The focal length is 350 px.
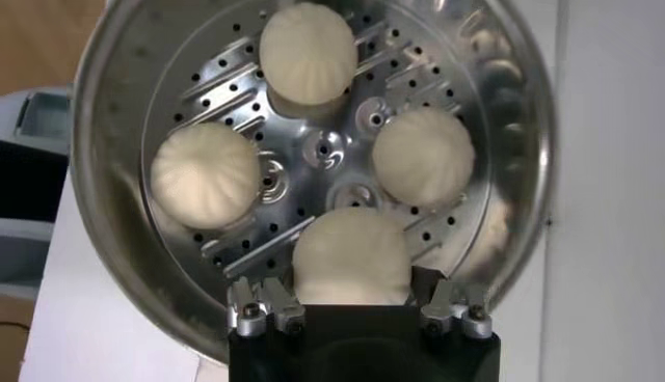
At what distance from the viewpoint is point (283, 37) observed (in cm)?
25.2

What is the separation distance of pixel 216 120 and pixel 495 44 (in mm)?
218

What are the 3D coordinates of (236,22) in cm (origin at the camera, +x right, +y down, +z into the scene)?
(-8.2, -14.2, 28.3)

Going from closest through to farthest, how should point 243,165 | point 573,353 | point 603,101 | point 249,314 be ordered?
1. point 249,314
2. point 243,165
3. point 573,353
4. point 603,101

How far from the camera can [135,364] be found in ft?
1.275

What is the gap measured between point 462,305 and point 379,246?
0.268 ft

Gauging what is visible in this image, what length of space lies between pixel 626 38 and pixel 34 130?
133.6 cm

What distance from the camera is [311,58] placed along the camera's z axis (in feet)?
0.829

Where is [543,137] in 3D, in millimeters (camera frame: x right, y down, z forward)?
(138, -38, 227)

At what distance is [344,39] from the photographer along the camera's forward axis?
26.1 cm

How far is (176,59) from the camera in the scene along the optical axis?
26.9 cm

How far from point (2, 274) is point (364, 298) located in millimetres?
1083

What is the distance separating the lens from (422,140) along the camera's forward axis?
253 mm

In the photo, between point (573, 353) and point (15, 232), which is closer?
point (573, 353)

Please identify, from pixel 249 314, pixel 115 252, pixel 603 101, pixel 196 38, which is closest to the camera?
pixel 249 314

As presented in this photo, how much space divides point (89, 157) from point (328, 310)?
0.545 ft

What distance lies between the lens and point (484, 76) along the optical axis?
10.52 inches

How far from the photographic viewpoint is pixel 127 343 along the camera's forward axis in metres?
0.390

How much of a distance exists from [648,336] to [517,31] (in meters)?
0.454

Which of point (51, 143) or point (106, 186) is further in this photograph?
point (51, 143)

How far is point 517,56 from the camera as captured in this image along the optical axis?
233 millimetres

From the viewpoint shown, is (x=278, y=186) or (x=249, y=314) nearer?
(x=249, y=314)

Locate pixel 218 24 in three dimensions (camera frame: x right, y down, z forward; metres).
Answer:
(-0.096, -0.139, 0.279)
